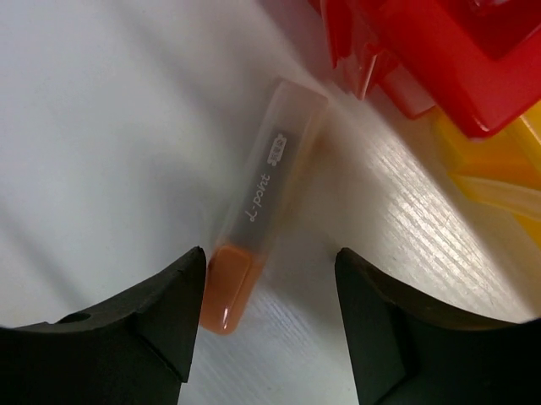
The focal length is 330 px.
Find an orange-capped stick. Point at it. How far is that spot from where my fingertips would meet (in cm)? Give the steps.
Where the fingertips would meet: pixel (270, 254), depth ~ 14.9 cm
Orange-capped stick: pixel (296, 110), depth ~ 14.0 cm
Forward = object depth - fingertip depth = 14.0 - 14.9 = -0.9 cm
Right of the fingertips ~ 1.1 cm
Down from the fingertips ~ -6.2 cm
Distance = sqrt(forward**2 + right**2 + down**2) = sqrt((-0.9)**2 + 1.1**2 + (-6.2)**2) = 6.4 cm
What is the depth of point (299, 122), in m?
0.139
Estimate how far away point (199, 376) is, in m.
0.172
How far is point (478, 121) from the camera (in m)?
0.061
